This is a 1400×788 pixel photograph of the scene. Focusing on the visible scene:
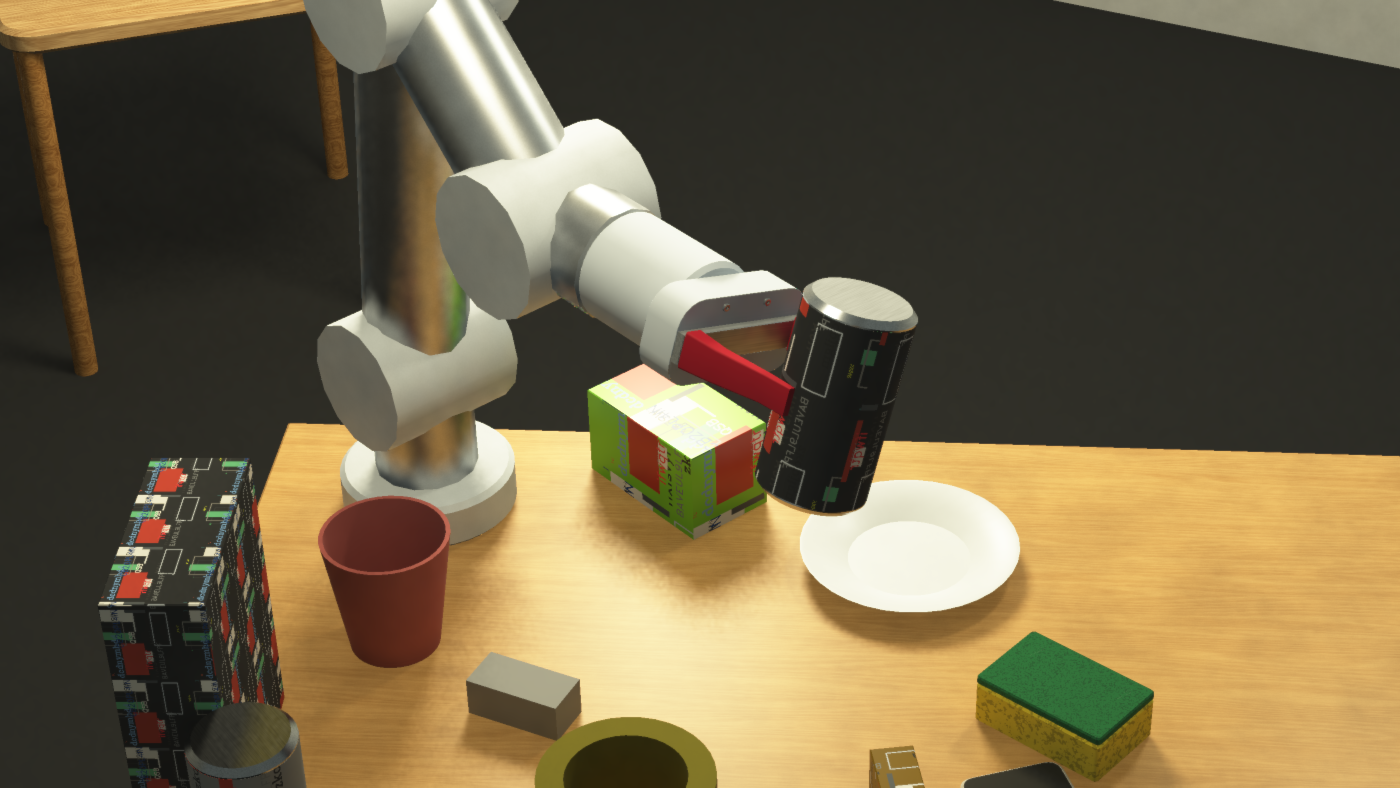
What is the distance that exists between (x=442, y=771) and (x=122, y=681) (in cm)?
23.0

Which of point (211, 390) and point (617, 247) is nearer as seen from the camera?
point (617, 247)

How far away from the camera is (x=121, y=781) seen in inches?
103.36

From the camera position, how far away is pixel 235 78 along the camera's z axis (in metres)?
3.879

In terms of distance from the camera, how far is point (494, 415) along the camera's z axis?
3141mm

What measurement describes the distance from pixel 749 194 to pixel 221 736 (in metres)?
2.094

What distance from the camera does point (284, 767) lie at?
5.045 feet

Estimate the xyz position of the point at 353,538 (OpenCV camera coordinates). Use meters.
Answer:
(-0.233, 0.097, 1.798)

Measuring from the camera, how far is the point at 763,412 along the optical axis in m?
3.133

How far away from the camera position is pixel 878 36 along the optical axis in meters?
3.943

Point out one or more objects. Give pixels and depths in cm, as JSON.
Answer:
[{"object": "can", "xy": [836, 396], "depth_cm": 147.7}, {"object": "block", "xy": [524, 696], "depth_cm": 171.7}]

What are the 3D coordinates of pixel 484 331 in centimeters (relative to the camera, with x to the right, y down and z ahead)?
(-14.9, -4.3, 185.6)

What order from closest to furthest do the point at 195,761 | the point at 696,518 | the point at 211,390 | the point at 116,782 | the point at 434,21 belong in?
the point at 195,761
the point at 434,21
the point at 696,518
the point at 116,782
the point at 211,390

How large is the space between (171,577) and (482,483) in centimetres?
37.9

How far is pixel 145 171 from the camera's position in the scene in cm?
365.4

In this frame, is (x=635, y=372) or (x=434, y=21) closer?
(x=434, y=21)

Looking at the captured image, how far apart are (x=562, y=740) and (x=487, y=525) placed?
11.34 inches

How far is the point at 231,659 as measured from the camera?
1.604m
